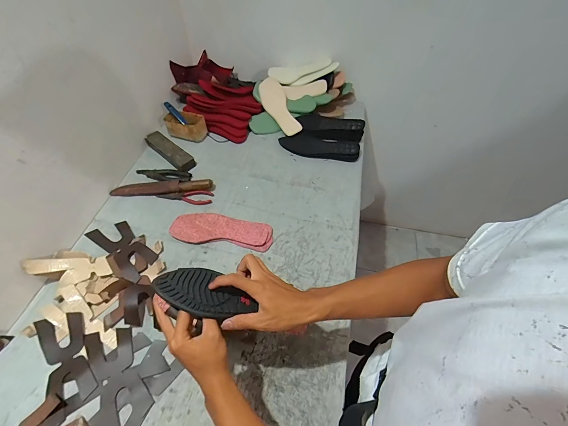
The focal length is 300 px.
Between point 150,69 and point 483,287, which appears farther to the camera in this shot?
point 150,69

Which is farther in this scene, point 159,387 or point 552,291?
point 159,387

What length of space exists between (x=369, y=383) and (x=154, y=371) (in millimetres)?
397

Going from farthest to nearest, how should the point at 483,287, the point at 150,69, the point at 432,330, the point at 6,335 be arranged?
the point at 150,69
the point at 6,335
the point at 432,330
the point at 483,287

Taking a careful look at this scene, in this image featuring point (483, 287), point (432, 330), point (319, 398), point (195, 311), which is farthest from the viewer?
point (319, 398)

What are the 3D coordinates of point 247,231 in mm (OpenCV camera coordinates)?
(-91, 47, 750)

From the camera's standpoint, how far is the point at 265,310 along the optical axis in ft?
1.41

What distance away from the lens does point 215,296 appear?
0.45 m

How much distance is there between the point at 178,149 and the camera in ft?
2.97

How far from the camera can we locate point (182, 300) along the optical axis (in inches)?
17.14

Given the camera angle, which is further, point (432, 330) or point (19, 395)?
point (19, 395)

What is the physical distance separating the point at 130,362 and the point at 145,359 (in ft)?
0.09

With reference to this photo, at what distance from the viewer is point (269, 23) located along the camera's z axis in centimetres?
86.8

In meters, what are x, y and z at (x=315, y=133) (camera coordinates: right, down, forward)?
(0.102, -0.256, 0.963)

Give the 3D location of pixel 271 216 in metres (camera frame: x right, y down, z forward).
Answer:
(-0.035, 0.009, 0.804)

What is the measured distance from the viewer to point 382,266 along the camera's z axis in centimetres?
151.3

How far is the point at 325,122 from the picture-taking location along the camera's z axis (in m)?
0.99

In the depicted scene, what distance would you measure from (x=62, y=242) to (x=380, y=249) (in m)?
1.30

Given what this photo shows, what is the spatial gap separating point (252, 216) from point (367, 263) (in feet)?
2.97

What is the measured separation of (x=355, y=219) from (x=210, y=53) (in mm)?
851

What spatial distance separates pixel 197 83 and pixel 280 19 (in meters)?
0.39

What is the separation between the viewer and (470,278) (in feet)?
1.18

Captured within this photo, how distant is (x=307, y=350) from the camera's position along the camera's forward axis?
0.59 metres
